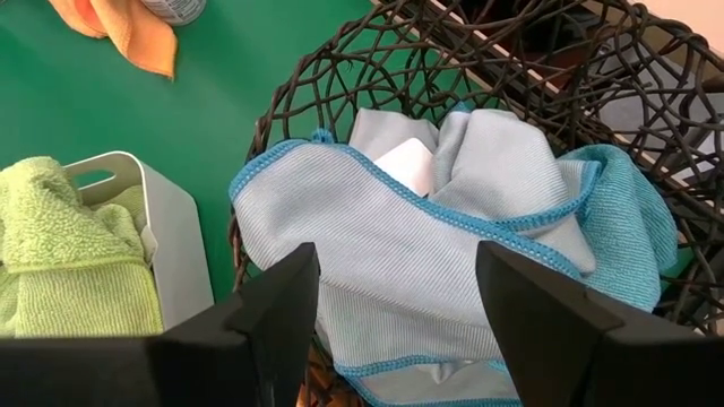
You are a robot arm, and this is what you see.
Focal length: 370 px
how far left-right is the towel seen at <119, 20> relative to the hand
Use cm. Round it. Answer: Left: 23 cm.
In this picture, the white care label seen at <405, 163> is left of the gripper or right? Answer: Right.
To point my fingers straight at the towel seen at <119, 20>, up or down in my image? Answer: Up.
Tool tip moves 7.4 cm along its heading. Still short of the white care label seen at <405, 163> afterwards? (Y/N) Answer: Y.
I want to know how far the towel seen at <119, 20> is from the camera. Use cm. Round it. Answer: About 33 cm.
